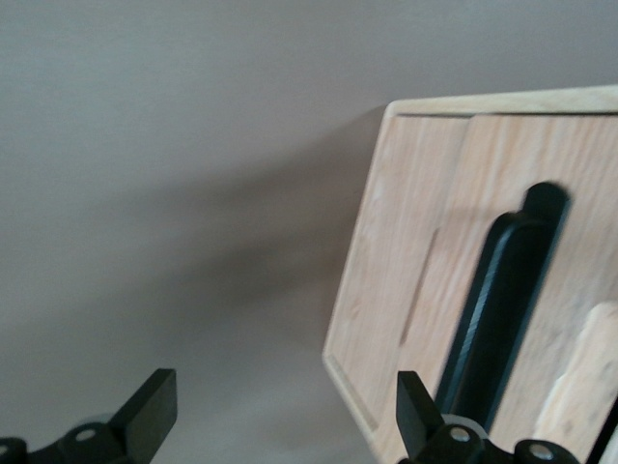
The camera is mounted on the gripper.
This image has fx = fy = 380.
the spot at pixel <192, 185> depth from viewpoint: 39.2 cm
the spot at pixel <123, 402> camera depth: 43.7 cm
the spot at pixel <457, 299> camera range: 26.6 cm
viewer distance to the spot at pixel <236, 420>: 50.4 cm
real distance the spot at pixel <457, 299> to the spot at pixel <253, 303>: 26.3 cm
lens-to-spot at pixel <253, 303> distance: 45.9 cm
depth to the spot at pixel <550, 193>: 20.6 cm
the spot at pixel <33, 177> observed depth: 34.4 cm
